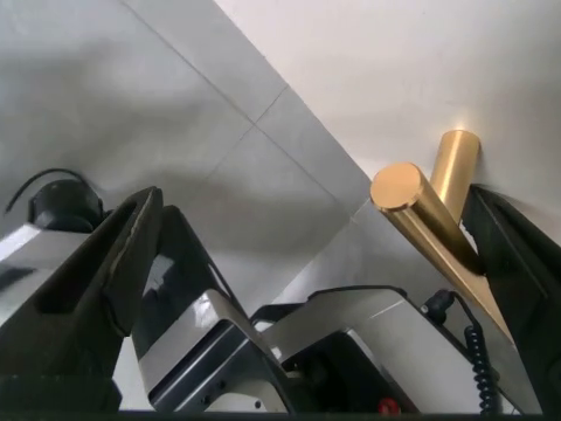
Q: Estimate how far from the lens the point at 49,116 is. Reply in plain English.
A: Roughly 54 cm.
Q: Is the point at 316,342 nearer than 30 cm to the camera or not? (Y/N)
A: N.
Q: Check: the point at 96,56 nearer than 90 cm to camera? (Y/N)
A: Y.
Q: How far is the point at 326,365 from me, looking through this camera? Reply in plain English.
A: The depth is 58 cm.
